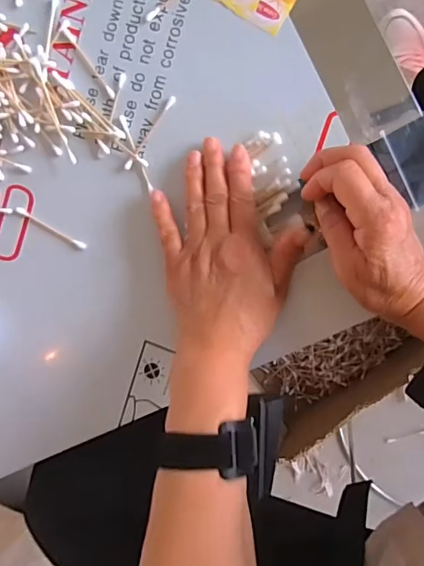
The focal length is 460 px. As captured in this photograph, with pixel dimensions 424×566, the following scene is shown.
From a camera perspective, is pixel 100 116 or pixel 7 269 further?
pixel 7 269

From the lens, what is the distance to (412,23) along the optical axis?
664 mm

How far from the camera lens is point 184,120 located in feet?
1.22

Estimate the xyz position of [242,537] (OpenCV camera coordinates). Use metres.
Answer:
(0.021, 0.159, 0.319)

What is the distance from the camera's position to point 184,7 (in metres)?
0.36

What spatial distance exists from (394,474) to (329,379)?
218 millimetres

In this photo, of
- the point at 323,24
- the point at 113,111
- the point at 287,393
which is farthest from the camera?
the point at 287,393

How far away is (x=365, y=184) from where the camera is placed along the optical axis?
288mm

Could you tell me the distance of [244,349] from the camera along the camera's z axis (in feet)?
1.14

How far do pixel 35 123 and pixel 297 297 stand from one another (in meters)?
0.27

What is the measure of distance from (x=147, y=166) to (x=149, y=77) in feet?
0.25

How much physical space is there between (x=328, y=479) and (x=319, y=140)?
2.323 feet

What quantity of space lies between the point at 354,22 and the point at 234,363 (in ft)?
0.90

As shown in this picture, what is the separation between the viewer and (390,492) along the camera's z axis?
84.4cm

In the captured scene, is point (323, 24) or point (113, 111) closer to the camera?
point (323, 24)

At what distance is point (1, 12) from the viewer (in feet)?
1.30

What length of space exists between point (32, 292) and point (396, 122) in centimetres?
34.7

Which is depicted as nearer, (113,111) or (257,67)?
(257,67)

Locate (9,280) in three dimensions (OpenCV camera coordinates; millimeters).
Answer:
(-181, -5, 446)

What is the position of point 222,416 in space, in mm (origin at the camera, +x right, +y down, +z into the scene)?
(9, 89, 330)

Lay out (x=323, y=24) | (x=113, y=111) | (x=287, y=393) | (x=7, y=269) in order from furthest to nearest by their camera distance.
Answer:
1. (x=287, y=393)
2. (x=7, y=269)
3. (x=113, y=111)
4. (x=323, y=24)

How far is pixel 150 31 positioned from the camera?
370 mm

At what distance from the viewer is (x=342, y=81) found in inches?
13.24
